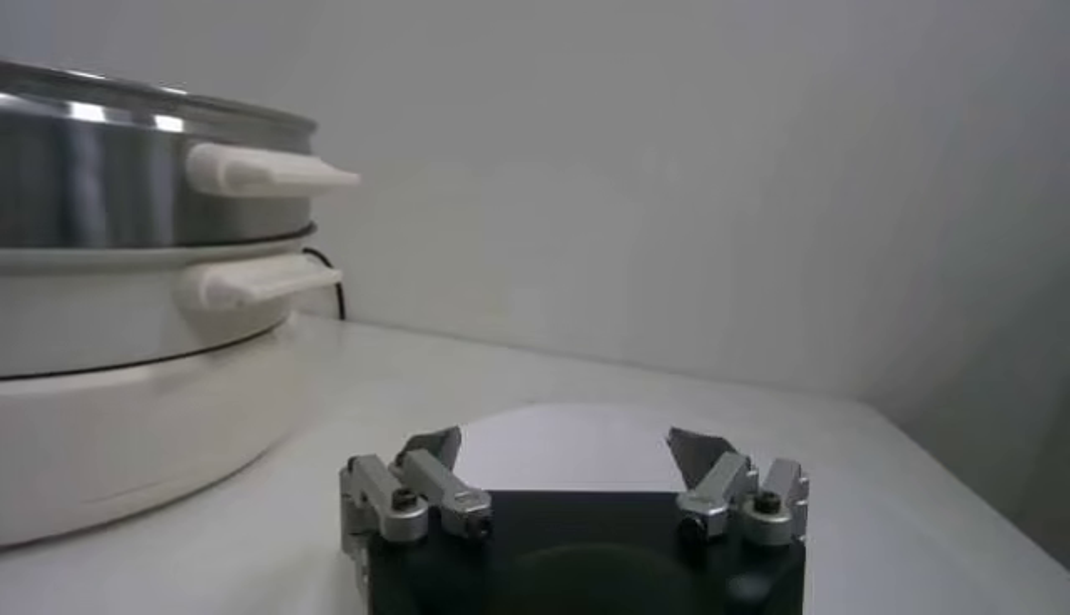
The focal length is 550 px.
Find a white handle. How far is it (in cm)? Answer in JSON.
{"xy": [228, 171], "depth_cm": 26.5}
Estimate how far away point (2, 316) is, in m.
0.232
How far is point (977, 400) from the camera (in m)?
0.618
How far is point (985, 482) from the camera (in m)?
0.641
